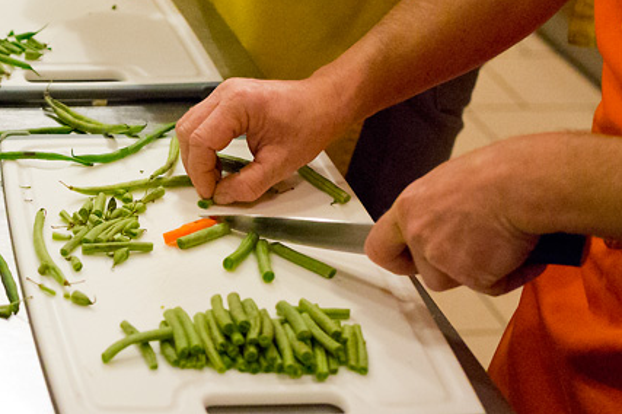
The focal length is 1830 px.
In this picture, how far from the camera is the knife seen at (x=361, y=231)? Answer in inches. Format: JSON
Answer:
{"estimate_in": 47.7}
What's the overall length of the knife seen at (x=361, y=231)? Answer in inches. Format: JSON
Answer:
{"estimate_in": 9.6}
